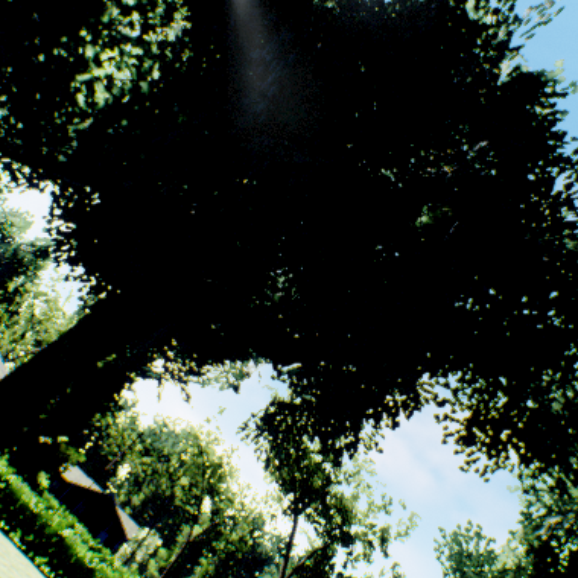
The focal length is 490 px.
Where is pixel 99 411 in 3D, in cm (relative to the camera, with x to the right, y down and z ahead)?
(-1714, 1090, 4782)

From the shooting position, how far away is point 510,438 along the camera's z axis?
17754mm

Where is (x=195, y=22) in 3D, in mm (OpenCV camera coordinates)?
(-2621, -7651, 13434)

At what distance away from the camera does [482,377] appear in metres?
19.0

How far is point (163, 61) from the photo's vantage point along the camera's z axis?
56.4ft

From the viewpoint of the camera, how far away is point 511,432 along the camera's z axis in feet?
55.4

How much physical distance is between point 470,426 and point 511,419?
7.45ft

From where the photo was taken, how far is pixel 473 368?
1915 cm

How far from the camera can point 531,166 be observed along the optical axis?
56.4 ft

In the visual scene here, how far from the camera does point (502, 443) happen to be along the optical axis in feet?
58.4

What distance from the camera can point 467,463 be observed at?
1908 cm

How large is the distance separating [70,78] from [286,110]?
6579 mm

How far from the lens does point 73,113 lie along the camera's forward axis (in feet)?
49.5

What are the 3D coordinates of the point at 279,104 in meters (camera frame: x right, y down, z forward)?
(-0.28, -6.31, 15.99)
